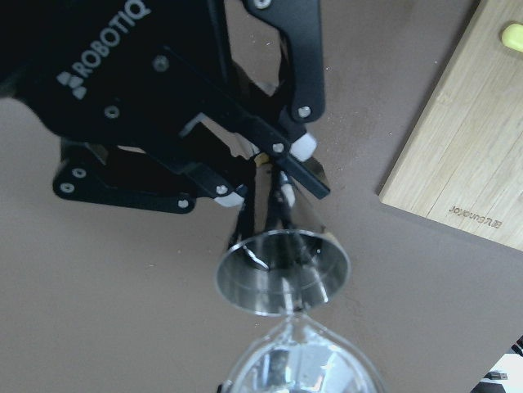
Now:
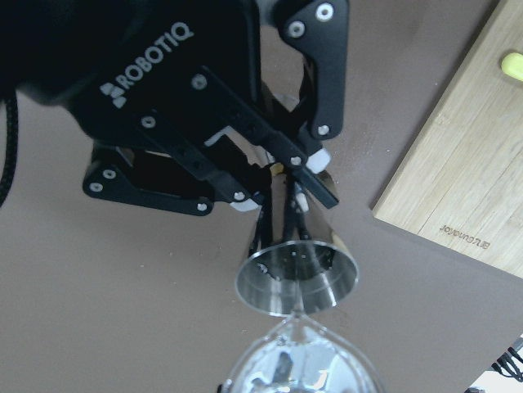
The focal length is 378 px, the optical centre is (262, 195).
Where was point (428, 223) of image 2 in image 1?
[437, 205]
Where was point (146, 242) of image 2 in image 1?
[154, 242]
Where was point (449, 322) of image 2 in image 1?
[464, 305]
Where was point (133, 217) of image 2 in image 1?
[139, 217]
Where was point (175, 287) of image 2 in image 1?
[185, 285]
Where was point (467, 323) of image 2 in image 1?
[483, 306]
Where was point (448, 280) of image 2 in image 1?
[461, 262]
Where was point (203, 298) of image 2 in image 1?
[214, 294]
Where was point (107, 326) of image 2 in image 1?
[121, 327]
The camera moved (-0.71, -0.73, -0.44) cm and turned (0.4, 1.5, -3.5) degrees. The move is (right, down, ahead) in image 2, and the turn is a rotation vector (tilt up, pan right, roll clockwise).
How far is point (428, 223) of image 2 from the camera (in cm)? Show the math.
Same point in image 1: (437, 205)
Lens distortion: small
Corrected for the turn = (437, 205) rotated by (-0.4, -1.5, 3.5) degrees = (424, 218)
Disparity in y = 218 - 223 = -5 px, too small to triangulate
Depth ≈ 49.5 cm
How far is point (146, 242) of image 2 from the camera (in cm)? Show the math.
Same point in image 1: (154, 242)
Lens distortion: small
Corrected for the turn = (154, 242) rotated by (-0.4, -1.5, 3.5) degrees = (140, 238)
Disparity in x = 140 - 146 = -6 px, too small to triangulate
Depth ≈ 57.0 cm
